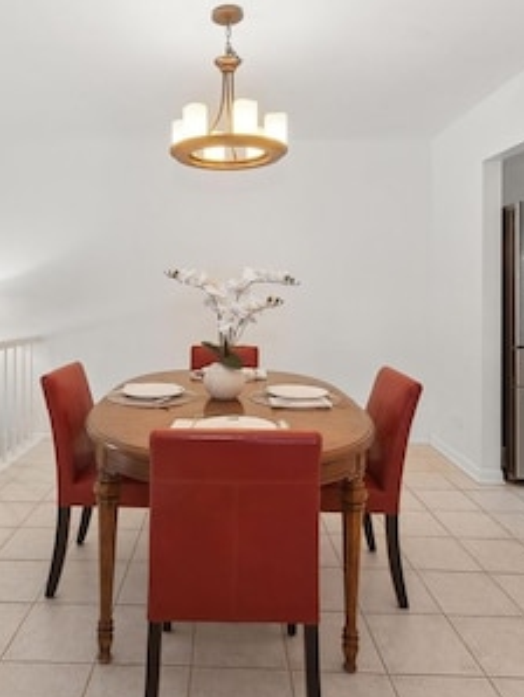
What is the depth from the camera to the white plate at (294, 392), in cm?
248.8
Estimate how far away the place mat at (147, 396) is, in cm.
236.7
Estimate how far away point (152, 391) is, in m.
2.459
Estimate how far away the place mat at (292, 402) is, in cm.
231.6
